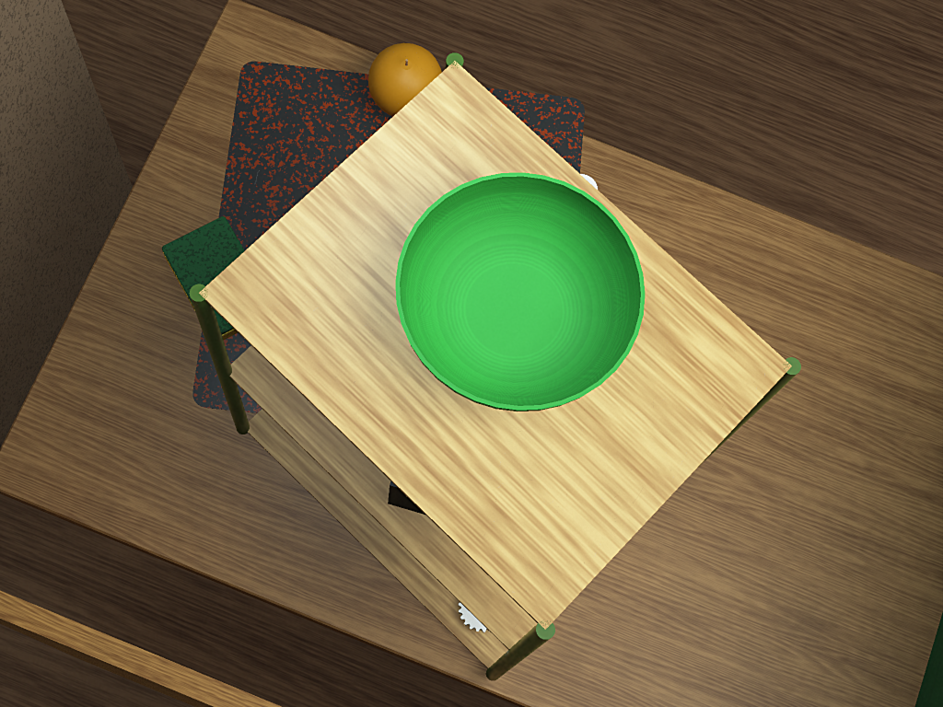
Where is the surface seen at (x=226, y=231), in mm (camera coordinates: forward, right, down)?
(1492, -248, -123)

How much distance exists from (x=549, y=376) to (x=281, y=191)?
578mm

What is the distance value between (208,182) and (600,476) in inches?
26.18

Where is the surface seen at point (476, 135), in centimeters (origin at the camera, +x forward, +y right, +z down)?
(111.0, 0.4, -16.4)

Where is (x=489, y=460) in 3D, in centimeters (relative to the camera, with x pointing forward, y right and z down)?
(104.1, 1.3, 7.6)

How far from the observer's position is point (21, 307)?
2087 mm

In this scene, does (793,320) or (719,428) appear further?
(793,320)

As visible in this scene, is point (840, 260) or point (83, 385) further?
point (840, 260)

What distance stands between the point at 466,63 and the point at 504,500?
1.57 metres

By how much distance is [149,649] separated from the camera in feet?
7.16

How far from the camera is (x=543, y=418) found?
1053 millimetres

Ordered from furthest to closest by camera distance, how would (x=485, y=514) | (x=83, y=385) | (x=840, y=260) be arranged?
1. (x=840, y=260)
2. (x=83, y=385)
3. (x=485, y=514)

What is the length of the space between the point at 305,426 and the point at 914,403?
65.6cm

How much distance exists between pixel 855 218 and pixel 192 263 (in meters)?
1.35

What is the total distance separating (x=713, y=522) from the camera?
57.90 inches

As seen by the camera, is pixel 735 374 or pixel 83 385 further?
pixel 83 385

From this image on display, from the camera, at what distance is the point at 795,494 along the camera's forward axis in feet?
4.87

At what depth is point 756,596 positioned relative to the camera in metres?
1.45

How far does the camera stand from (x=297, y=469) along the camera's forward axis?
1450 mm

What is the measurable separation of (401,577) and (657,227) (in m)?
0.46

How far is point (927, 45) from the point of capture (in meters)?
2.56

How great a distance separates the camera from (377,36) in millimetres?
2490

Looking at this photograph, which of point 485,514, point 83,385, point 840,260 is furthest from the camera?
point 840,260
